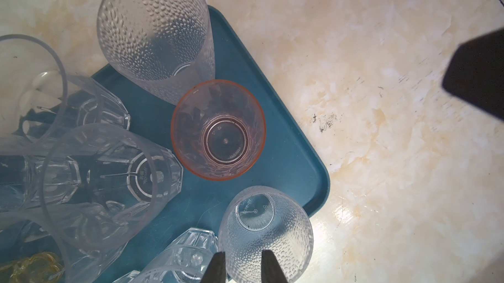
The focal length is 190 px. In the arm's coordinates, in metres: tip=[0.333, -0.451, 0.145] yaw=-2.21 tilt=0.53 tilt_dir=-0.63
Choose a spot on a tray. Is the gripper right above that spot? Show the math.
Tray: pixel (289, 168)
Going straight down, the gripper lands at: (241, 210)
Gap right in the image ~ 0.058 m
Gap up in the image ~ 0.047 m
Image right, in the arm's axes = (cos(yaw), sin(yaw)) = (cos(-2.21), sin(-2.21)) = (-0.597, -0.803)
Image up, in the arm's axes = (-sin(yaw), cos(yaw)) = (0.803, -0.597)
Move = gap right * image right + gap up * image up = 0.058 * (-0.597, -0.803) + 0.047 * (0.803, -0.597) = (0.003, -0.075) m
Goal = tip + move = (0.333, -0.451) + (0.003, -0.075) = (0.336, -0.526) m
Distance to move = sqrt(0.003**2 + (-0.075)**2) = 0.075 m
Lined up (within 0.02 m)? 0.075 >= 0.02, so no
